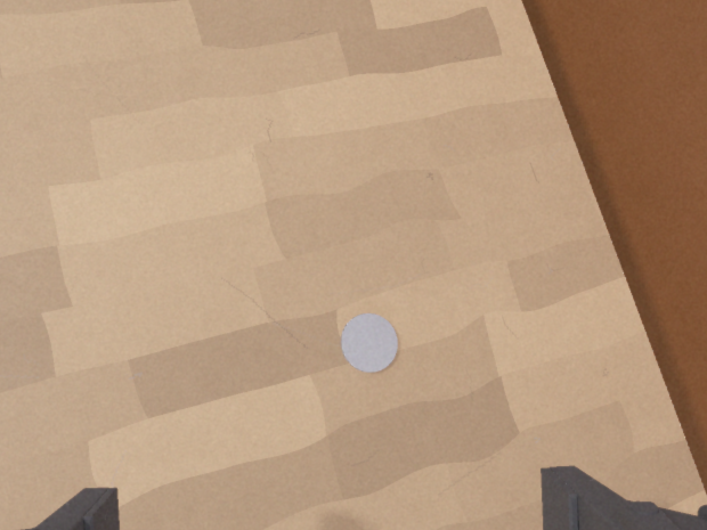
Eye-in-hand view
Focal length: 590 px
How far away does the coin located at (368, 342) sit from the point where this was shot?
227 millimetres
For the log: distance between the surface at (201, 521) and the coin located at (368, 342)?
87 millimetres
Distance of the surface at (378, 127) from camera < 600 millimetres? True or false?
true
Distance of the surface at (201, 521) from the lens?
198 millimetres
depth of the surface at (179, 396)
205 millimetres
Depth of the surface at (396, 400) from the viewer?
227 millimetres
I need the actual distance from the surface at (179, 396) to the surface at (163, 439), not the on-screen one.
16 millimetres
